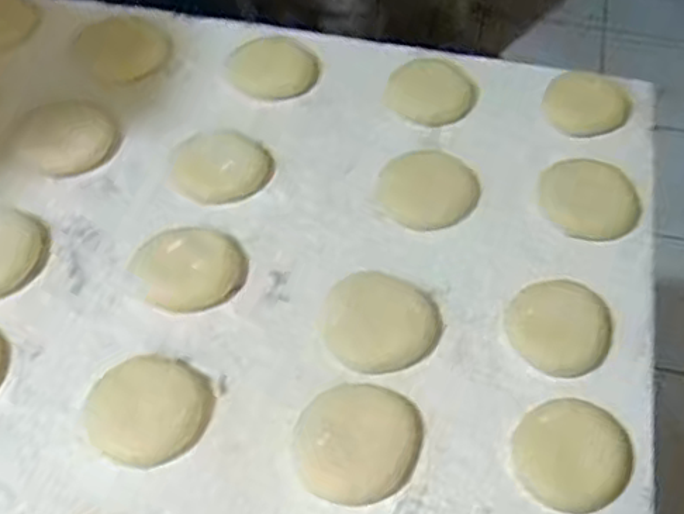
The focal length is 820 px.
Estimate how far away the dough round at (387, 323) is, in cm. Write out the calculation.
Edges: (320, 323), (441, 323)
Physical span ≈ 7.5 cm
Span in the image = 441 - 320 = 121 px
Depth = focal length * physical span / span in the image = 820 * 7.5 / 121 = 50.8 cm
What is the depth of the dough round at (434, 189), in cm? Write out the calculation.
Edges: (376, 189), (480, 189)
Physical span ≈ 7.3 cm
Span in the image = 480 - 376 = 104 px
Depth = focal length * physical span / span in the image = 820 * 7.3 / 104 = 57.6 cm
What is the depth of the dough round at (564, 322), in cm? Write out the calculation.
Edges: (503, 326), (612, 326)
Physical span ≈ 6.8 cm
Span in the image = 612 - 503 = 109 px
Depth = focal length * physical span / span in the image = 820 * 6.8 / 109 = 51.2 cm
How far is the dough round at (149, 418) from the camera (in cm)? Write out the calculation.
Edges: (84, 409), (213, 409)
Physical span ≈ 7.3 cm
Span in the image = 213 - 84 = 129 px
Depth = focal length * physical span / span in the image = 820 * 7.3 / 129 = 46.4 cm
